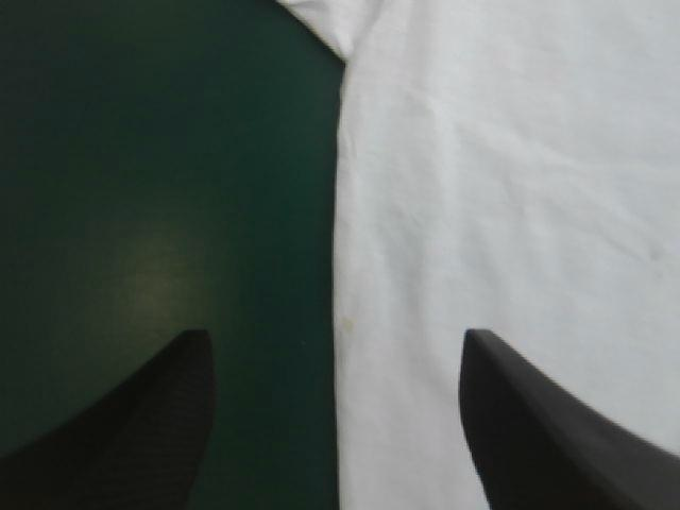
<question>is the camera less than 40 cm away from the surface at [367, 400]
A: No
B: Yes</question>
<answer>B</answer>
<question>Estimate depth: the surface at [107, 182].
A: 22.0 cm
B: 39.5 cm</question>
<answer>A</answer>
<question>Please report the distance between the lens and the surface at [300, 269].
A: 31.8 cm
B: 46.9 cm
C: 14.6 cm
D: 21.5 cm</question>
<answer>D</answer>
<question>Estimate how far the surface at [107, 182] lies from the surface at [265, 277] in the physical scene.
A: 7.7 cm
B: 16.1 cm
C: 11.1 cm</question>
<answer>A</answer>
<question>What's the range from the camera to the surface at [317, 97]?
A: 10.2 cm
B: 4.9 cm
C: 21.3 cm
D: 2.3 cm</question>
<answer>C</answer>
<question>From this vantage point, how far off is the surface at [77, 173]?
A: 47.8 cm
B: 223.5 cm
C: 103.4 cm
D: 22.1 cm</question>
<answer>D</answer>
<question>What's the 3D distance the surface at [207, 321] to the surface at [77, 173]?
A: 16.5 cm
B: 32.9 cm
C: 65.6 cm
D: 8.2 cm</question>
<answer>D</answer>
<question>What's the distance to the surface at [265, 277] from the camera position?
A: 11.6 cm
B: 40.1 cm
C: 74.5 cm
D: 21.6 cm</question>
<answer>D</answer>
